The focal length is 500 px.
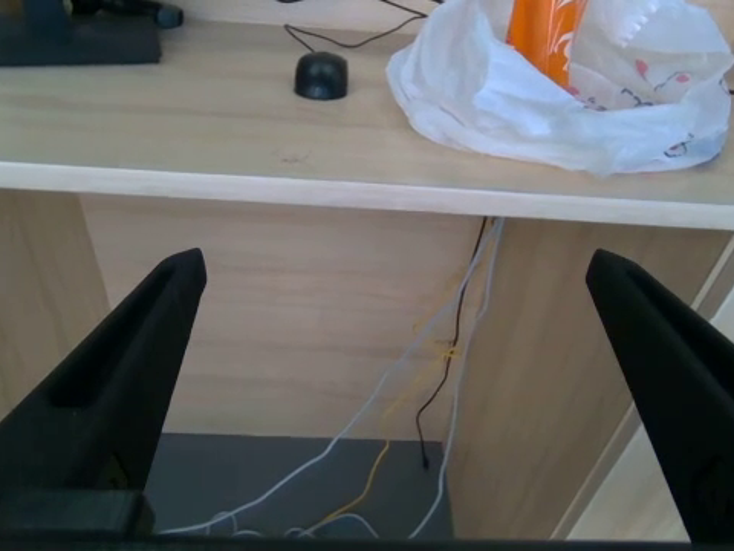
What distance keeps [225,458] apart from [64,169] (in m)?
0.992

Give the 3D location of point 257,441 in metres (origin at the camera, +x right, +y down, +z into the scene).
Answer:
(-0.265, 0.400, 1.194)

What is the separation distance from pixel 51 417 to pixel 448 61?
363 millimetres

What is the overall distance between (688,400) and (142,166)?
0.330 m

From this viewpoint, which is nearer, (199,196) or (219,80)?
(199,196)

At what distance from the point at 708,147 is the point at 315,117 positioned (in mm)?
311

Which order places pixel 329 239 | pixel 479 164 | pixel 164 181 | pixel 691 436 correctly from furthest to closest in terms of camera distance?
pixel 329 239, pixel 479 164, pixel 164 181, pixel 691 436

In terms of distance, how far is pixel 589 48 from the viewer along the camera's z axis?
0.513 metres

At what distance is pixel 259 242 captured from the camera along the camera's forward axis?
90.9 cm

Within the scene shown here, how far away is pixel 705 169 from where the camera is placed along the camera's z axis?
395mm

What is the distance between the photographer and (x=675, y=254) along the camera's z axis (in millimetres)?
442

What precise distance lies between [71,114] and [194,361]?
783 millimetres

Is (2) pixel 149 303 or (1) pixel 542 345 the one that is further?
(1) pixel 542 345

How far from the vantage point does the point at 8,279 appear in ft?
2.278

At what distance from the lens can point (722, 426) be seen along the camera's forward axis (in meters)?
0.082

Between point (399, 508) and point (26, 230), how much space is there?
0.904 meters

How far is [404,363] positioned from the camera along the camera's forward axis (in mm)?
1061

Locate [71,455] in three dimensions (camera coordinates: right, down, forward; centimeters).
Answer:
(-4.2, 2.6, 7.0)

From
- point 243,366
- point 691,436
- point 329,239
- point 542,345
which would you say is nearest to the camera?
point 691,436

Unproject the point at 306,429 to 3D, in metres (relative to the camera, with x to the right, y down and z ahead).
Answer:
(-0.150, 0.380, 1.224)

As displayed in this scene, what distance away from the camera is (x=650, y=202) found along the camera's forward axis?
345 millimetres

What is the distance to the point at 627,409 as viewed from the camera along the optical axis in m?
0.500

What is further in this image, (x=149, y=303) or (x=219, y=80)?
(x=219, y=80)
